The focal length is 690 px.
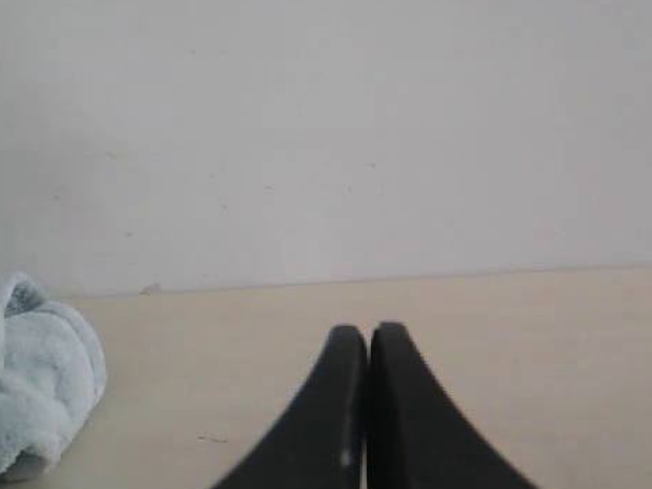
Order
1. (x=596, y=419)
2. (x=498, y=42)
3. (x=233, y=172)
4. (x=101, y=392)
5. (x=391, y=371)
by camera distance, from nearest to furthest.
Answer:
(x=391, y=371)
(x=596, y=419)
(x=101, y=392)
(x=498, y=42)
(x=233, y=172)

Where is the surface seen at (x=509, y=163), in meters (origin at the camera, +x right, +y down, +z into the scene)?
(0.175, -0.077, 0.649)

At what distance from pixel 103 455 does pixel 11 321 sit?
10.9 centimetres

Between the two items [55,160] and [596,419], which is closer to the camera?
[596,419]

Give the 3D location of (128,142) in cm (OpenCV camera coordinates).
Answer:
(-18.4, -9.6, 65.8)

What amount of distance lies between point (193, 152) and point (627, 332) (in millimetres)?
419

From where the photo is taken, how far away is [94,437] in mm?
512

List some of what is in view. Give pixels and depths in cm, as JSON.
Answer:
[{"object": "towel", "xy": [2, 373], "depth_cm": 44.8}]

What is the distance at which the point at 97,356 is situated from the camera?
523 mm

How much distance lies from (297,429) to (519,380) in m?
0.474

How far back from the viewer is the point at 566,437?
46.5 cm

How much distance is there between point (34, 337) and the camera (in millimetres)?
472

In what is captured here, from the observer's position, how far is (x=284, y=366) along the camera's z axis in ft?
1.881

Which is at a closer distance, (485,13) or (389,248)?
(485,13)

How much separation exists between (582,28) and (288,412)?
0.594 metres

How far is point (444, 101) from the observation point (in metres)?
0.627

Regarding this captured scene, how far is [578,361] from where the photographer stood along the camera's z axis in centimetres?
54.4

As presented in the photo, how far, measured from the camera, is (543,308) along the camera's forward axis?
2.051 feet
